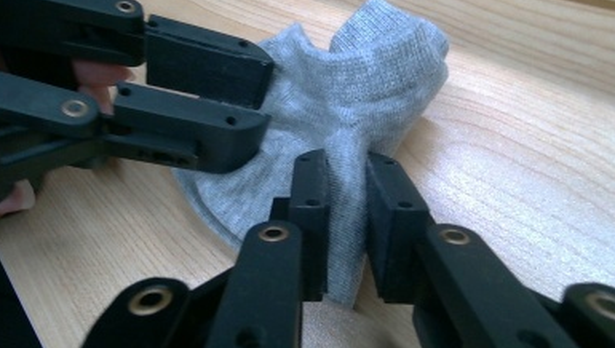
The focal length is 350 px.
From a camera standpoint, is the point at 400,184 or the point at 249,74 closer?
the point at 400,184

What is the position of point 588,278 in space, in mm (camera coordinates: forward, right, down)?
(89, 74, 27)

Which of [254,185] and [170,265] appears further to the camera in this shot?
[170,265]

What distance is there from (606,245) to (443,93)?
2.68 inches

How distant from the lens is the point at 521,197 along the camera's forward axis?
103 millimetres

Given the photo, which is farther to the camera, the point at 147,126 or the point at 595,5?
the point at 595,5

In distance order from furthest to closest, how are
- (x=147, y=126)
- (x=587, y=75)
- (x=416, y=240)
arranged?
(x=587, y=75) → (x=147, y=126) → (x=416, y=240)

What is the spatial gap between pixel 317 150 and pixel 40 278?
0.12m

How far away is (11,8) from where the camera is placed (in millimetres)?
101

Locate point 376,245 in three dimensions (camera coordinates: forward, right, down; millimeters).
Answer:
(79, 16, 16)

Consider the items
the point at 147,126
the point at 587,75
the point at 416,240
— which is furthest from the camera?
the point at 587,75

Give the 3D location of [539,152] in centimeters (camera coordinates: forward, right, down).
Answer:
(10.8, 7.4, -0.7)

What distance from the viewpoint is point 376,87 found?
3.38 inches

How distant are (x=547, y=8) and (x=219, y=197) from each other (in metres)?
0.14

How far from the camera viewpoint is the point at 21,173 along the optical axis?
8.0 centimetres

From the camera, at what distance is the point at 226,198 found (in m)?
0.10

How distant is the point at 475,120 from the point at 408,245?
0.230 ft

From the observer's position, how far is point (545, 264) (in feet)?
0.31

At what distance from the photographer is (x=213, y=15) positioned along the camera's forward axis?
7.43 inches

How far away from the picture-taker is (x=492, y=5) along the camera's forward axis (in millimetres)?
142

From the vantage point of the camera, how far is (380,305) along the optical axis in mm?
99

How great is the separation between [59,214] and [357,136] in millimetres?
133

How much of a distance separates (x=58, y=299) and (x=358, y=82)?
130 millimetres
